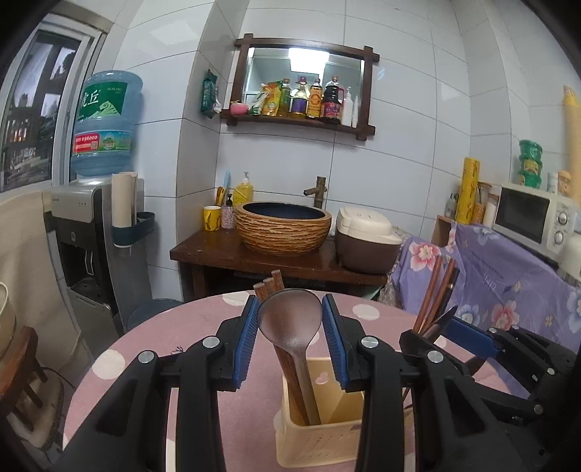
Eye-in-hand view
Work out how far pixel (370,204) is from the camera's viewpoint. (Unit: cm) approximately 111.7 centimetres
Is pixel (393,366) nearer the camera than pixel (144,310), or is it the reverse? pixel (393,366)
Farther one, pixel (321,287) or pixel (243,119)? pixel (243,119)
